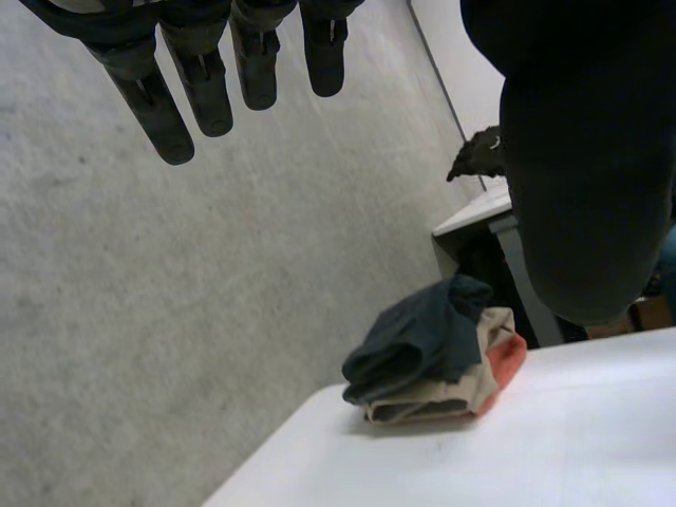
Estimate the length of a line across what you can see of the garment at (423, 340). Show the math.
True size: about 21.3 cm
Endpoints: (343, 372), (476, 320)
Size in pixels = sqrt((476 - 343)^2 + (372 - 320)^2) = 143 px
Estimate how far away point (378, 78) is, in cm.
179.4
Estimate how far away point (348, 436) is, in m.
0.670
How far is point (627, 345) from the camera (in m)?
0.582
